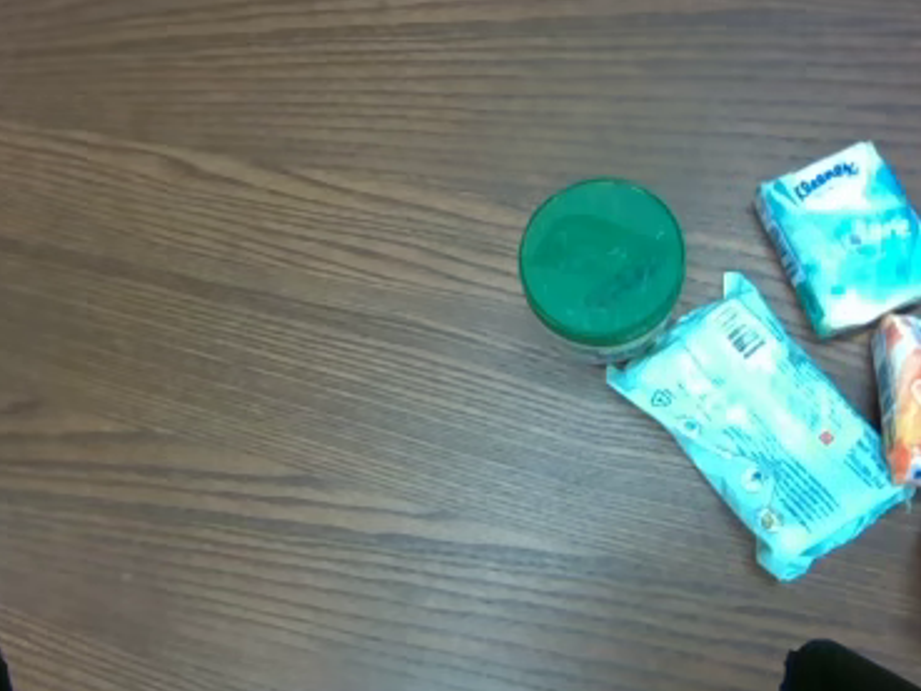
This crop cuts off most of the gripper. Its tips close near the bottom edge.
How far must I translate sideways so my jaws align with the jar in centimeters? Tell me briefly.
Looks like 7.9cm to the right.
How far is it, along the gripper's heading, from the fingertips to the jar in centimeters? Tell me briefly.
24.5cm forward.
